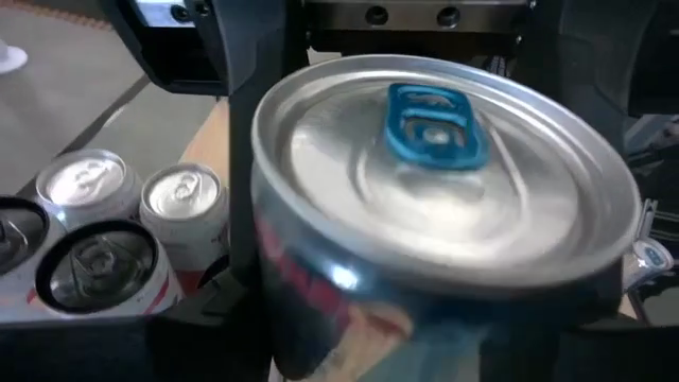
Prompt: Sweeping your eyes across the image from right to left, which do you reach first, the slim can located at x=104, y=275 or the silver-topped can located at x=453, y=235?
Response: The silver-topped can.

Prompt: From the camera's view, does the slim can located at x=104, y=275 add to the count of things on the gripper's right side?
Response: No.

